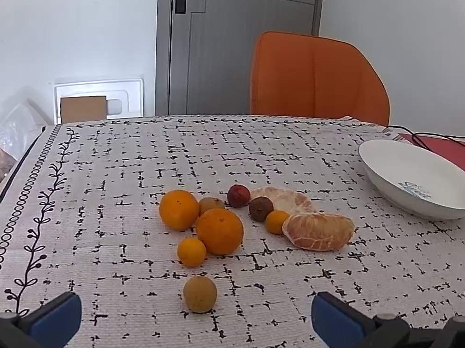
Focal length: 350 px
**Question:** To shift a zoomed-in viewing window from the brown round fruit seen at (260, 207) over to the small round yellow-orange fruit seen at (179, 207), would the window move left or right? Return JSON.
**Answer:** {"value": "left"}

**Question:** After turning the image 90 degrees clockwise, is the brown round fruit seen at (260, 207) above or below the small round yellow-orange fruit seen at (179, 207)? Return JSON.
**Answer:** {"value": "below"}

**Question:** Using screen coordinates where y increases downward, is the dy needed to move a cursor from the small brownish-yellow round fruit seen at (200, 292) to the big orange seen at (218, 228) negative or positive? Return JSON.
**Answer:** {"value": "negative"}

